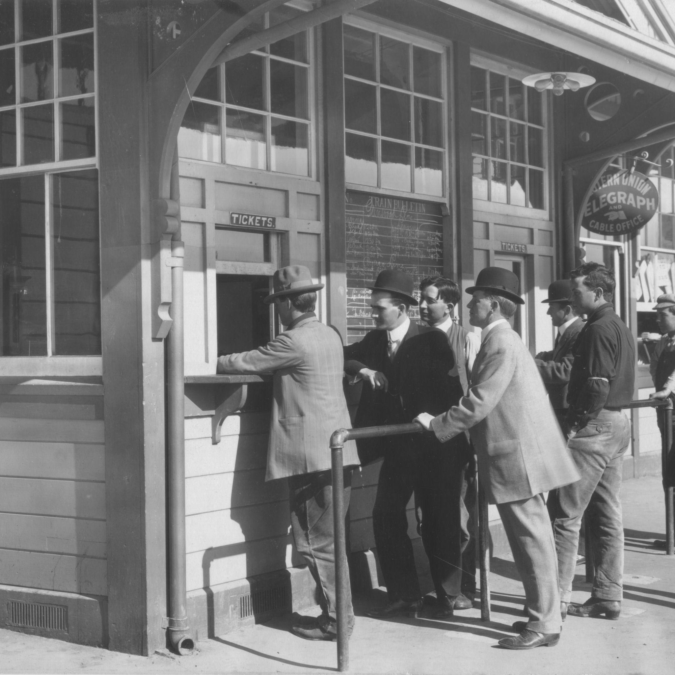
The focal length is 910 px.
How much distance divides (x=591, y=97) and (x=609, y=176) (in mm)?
1152

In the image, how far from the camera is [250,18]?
4.48m

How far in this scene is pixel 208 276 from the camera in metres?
5.79

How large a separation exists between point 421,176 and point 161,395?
3.58m

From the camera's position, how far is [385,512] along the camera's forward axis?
5.50 metres

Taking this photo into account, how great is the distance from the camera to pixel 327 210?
6.59 m

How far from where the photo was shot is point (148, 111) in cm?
475

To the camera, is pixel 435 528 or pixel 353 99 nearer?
pixel 435 528

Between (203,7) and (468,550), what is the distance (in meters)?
3.54

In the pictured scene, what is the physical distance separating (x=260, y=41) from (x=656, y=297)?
7.32 m

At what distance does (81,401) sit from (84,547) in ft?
2.60

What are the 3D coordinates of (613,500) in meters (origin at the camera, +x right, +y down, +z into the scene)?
(1.66, 0.98, 5.48)

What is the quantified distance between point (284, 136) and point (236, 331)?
1436mm

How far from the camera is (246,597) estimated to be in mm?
5227

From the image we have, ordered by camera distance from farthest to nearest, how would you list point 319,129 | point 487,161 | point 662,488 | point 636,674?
point 662,488, point 487,161, point 319,129, point 636,674

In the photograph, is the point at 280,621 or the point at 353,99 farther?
the point at 353,99

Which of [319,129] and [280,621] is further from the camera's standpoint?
[319,129]

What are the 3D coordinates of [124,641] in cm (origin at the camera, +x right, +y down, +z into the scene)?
(-112, 159, 476)

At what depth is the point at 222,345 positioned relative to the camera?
19.6ft

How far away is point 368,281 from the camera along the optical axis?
23.0ft

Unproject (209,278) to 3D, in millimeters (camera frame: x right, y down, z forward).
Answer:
(-813, -377, 5797)

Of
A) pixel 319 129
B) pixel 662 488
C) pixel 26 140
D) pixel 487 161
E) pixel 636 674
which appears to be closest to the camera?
pixel 636 674

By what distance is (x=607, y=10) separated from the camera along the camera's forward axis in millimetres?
6801
